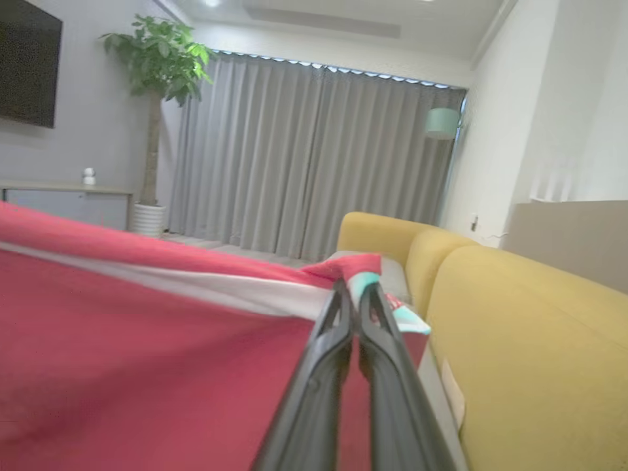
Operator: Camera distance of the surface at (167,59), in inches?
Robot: 114.5 in
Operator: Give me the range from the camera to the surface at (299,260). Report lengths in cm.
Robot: 366.0 cm
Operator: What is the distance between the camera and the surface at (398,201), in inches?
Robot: 137.4 in
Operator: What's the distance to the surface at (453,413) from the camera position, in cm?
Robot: 70.5 cm
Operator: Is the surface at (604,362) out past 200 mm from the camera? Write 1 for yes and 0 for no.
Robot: 1
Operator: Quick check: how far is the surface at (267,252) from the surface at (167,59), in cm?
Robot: 197.6 cm
